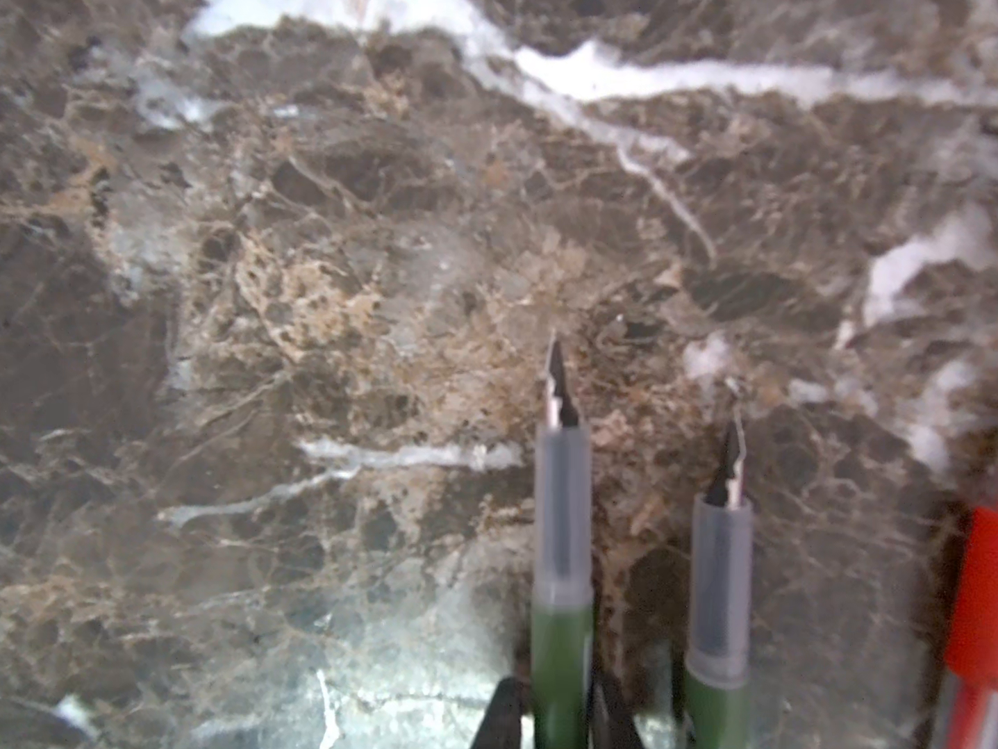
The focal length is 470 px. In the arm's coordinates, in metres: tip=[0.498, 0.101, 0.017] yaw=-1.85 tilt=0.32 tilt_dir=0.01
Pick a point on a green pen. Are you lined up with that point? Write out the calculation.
Green pen: pixel (564, 593)
Going straight down, the gripper lands at: (547, 665)
Offset right in the picture ≈ 0.004 m
Offset up in the picture ≈ 0.020 m
Picture right, in the arm's axes = (cos(yaw), sin(yaw)) = (cos(-1.85), sin(-1.85)) = (-0.276, -0.961)
Picture up, in the arm's axes = (-sin(yaw), cos(yaw)) = (0.961, -0.276)
Move = offset right · picture right + offset up · picture up = 0.004 · (-0.276, -0.961) + 0.020 · (0.961, -0.276) = (0.018, -0.009) m
New position = tip + move = (0.498, 0.101) + (0.018, -0.009) = (0.516, 0.092) m
Distance to move = √(0.018² + (-0.009)²) = 0.02012 m
Lined up (within 0.02 m)? 0.02012 ≥ 0.02, so no
